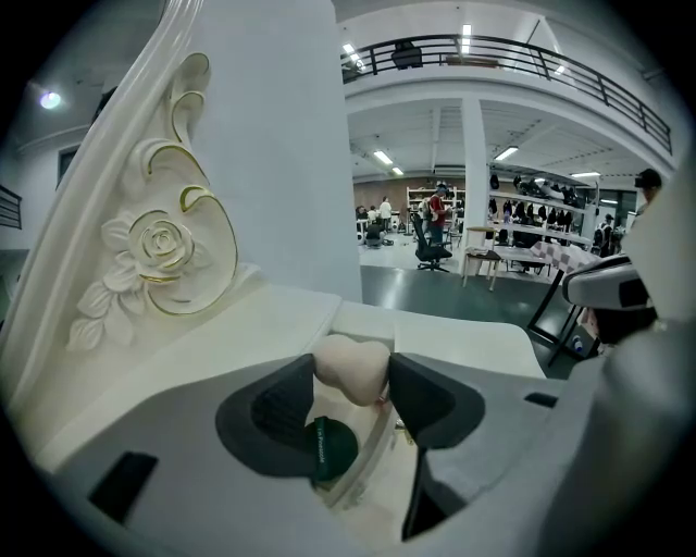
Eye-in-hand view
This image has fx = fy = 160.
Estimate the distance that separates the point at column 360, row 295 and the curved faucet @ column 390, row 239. No curved faucet visible.
